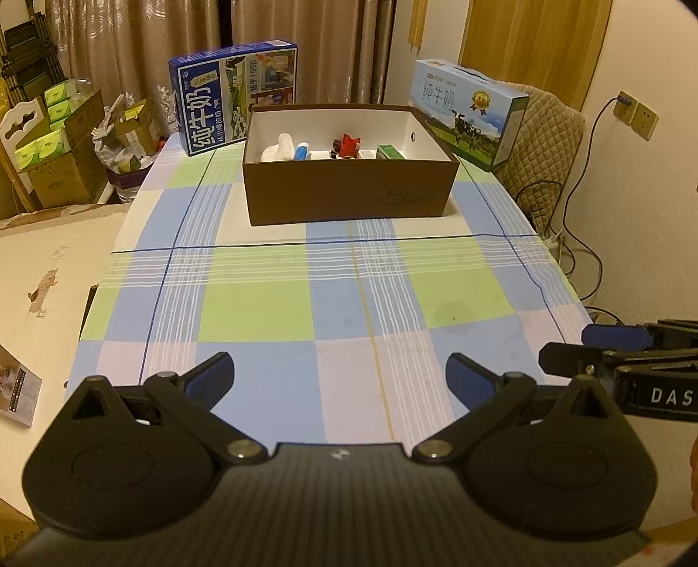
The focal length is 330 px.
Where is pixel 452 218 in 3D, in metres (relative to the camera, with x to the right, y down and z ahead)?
(0.208, -0.107, 0.572)

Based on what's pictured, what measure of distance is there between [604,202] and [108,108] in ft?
7.186

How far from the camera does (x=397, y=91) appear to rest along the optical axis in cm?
130.4

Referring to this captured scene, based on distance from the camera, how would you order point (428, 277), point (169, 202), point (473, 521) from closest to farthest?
point (473, 521) < point (428, 277) < point (169, 202)

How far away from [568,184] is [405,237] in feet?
2.763

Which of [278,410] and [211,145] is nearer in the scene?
[278,410]

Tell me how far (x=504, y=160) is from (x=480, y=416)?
826 mm

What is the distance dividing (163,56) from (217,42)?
0.305 meters

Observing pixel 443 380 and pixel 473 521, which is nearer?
pixel 473 521

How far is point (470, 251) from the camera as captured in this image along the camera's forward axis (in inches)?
20.41

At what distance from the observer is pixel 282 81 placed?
64.8 centimetres

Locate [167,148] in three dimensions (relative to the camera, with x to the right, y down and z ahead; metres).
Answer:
(-0.427, -0.317, 0.679)

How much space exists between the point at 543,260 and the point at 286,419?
1.672ft

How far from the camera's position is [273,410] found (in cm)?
32.5

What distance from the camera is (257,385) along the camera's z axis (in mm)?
344

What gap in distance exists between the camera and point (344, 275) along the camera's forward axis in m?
0.465

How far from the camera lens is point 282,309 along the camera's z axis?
1.373 feet

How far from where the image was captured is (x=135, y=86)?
4.186ft

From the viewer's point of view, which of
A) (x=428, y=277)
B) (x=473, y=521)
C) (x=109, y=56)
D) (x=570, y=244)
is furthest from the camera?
(x=109, y=56)

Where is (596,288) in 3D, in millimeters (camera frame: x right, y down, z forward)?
(833, 39, 815)

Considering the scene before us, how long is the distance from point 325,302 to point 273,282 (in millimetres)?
79

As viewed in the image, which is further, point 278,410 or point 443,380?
point 443,380

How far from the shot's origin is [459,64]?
704 mm
